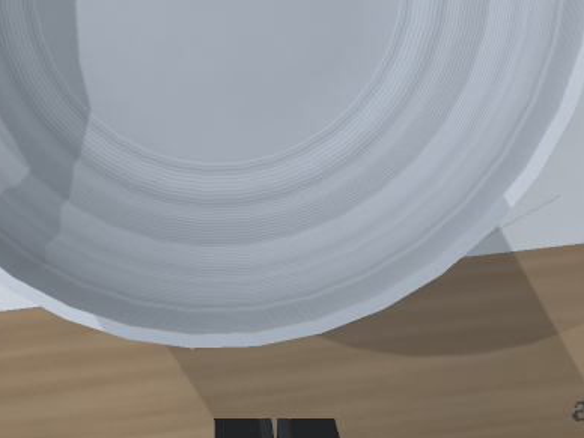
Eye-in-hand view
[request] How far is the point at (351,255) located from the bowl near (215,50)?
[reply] 6.0 centimeters
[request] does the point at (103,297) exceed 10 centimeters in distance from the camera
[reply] yes
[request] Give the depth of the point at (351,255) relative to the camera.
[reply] 21.4 centimeters
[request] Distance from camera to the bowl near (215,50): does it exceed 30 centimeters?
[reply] no
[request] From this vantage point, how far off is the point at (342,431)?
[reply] 24.6 centimeters
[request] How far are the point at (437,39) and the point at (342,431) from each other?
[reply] 10.3 centimeters
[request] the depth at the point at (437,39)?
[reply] 22.1 centimeters
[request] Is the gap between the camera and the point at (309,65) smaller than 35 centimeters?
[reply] yes
